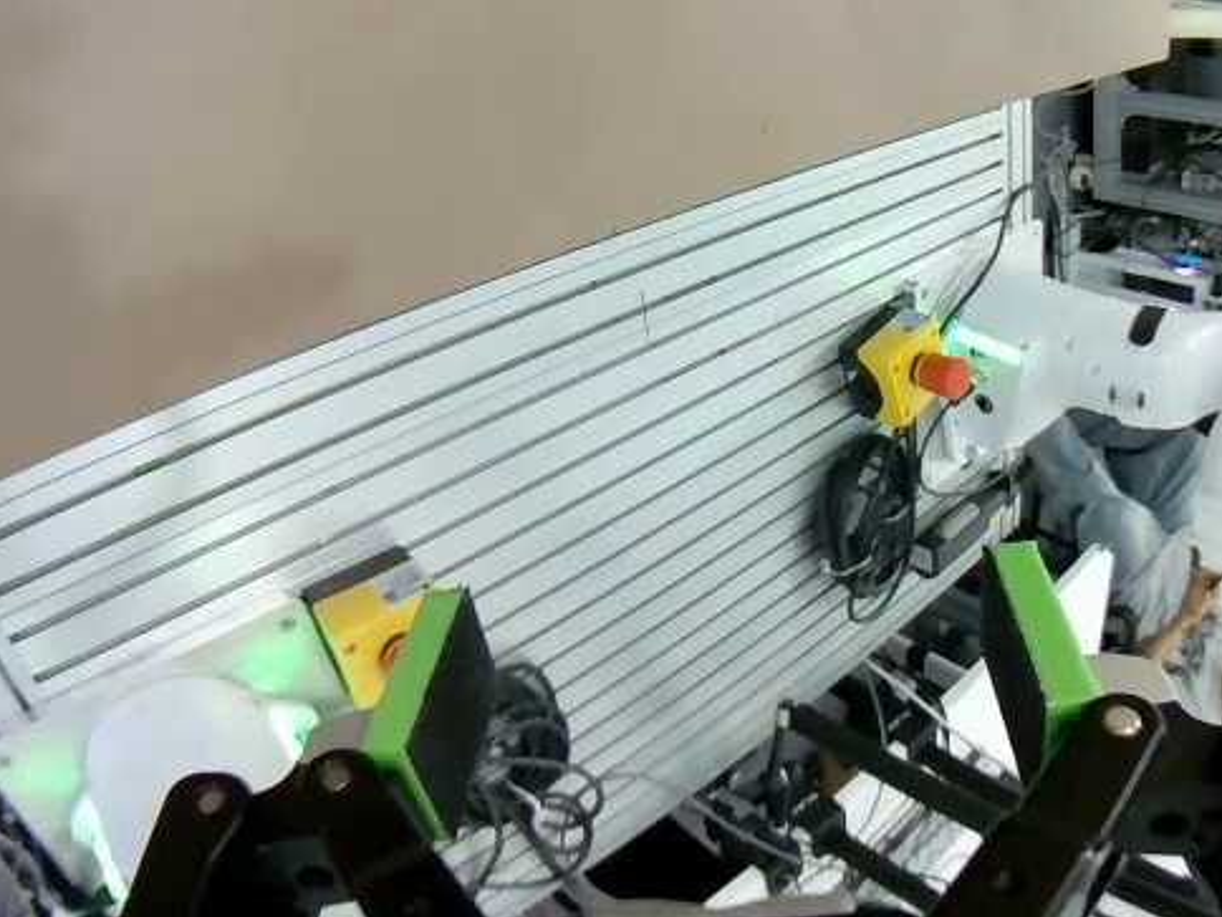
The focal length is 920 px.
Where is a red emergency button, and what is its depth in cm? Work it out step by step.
Position in the image: (945, 377)
Opposite edges: (914, 365), (971, 385)
Span in pixels = √((971 - 914)² + (385 - 365)²) = 60 px
Actual span ≈ 5.3 cm
Distance = focal length · actual span / span in pixels = 920 · 5.3 / 60 = 81.3 cm
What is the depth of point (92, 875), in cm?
41.5
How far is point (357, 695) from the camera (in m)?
0.491
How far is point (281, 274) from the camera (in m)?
0.334
